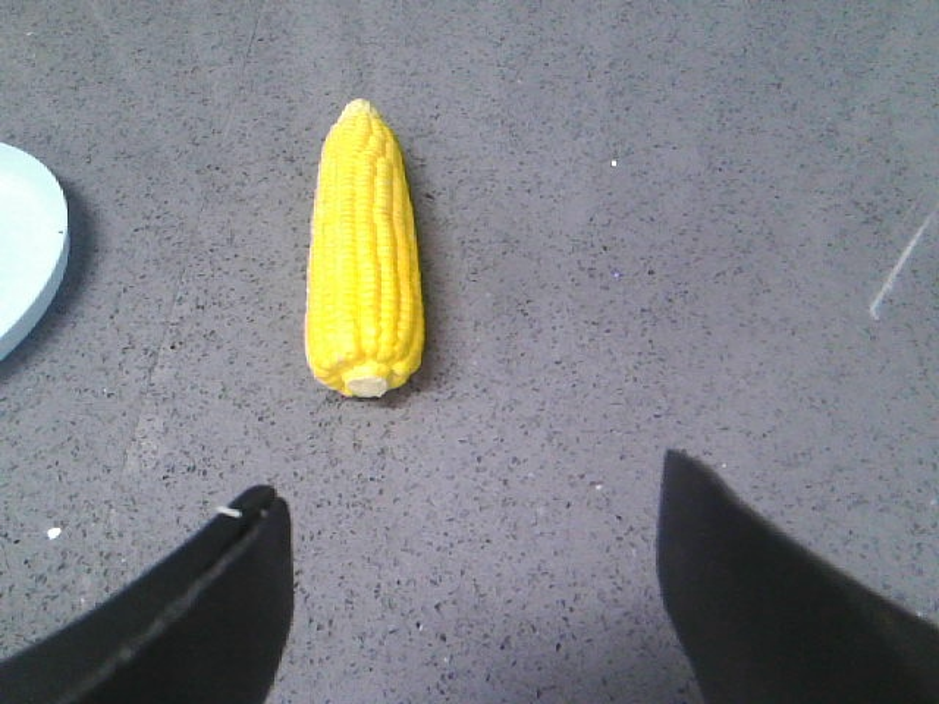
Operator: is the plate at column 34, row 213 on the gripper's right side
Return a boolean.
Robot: false
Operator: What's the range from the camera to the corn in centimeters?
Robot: about 30.8 centimetres
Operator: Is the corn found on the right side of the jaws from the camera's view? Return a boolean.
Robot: false
